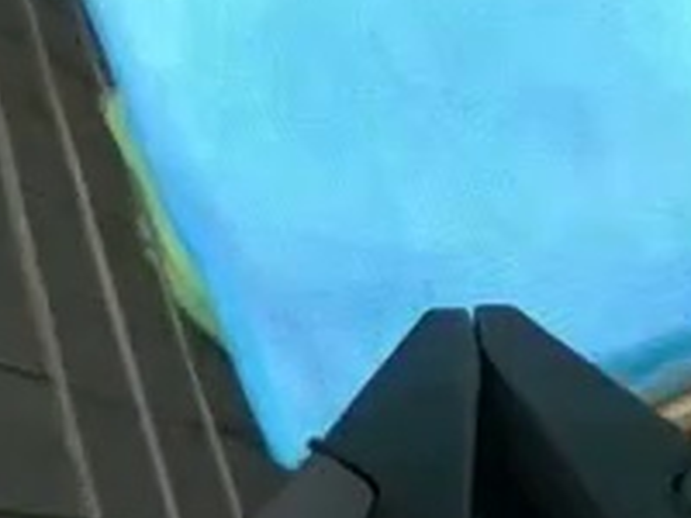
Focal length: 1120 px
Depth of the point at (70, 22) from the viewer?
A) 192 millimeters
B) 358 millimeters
B
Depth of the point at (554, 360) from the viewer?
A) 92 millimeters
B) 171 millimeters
A
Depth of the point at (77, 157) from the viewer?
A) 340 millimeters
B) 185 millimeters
A
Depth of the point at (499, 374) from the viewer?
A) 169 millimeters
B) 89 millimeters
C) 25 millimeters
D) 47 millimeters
B
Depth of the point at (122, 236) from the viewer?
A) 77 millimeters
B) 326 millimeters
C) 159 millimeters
B
